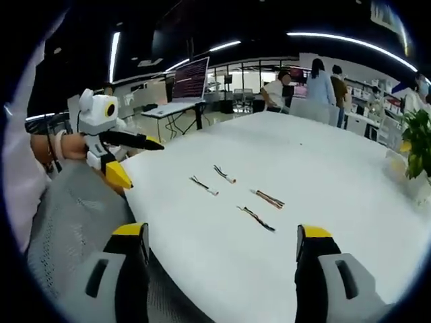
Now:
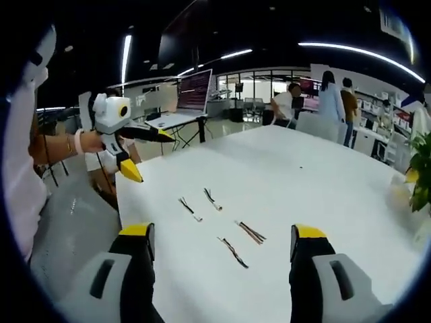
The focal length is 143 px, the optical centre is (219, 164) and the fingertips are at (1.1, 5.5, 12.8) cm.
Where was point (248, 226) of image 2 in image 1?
[265, 194]
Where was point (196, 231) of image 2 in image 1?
[213, 203]
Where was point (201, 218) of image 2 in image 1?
[217, 192]
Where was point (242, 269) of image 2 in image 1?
[267, 232]
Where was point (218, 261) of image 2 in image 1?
[243, 228]
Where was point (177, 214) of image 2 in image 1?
[191, 191]
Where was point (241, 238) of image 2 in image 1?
[260, 205]
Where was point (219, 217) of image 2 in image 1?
[234, 189]
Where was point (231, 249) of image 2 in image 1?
[255, 216]
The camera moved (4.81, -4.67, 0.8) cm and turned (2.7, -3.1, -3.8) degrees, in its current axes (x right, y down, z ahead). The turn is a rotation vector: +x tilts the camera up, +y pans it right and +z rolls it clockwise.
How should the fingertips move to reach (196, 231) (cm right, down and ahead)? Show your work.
Match in image 1: (213, 203)
Lens distortion: too large to triangulate
Estimated depth: about 27.5 cm
Right of the camera: about -5.0 cm
Down from the camera: about 14.2 cm
Offset = (right, down, depth) - fingertips = (-5.0, 14.2, 27.5) - (1.1, 5.5, 12.8) = (-6.1, 8.7, 14.7) cm
Is that point where the fingertips would close? no
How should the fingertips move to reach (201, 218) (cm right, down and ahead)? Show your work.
Match in image 1: (217, 192)
Lens distortion: small
Without the rotation = (217, 192) rotated by (-2.7, 3.1, 3.8) degrees = (223, 199)
Parallax in x = 223 - 201 = 22 px
Pixels from centre = 223 - 219 = 4 px
Depth = (focal length * move right - pixels from centre * move ahead) / parallax = (143 * 4.81 - 4 * 0.8) / 22 = (687.83 - 3.2) / 22 = 684.63 / 22 = 31.1 cm
Right of the camera: about -4.4 cm
Down from the camera: about 12.5 cm
Offset = (right, down, depth) - fingertips = (-4.4, 12.5, 31.1) - (1.1, 5.5, 12.8) = (-5.5, 7.0, 18.3) cm
Is that point where the fingertips would close? no
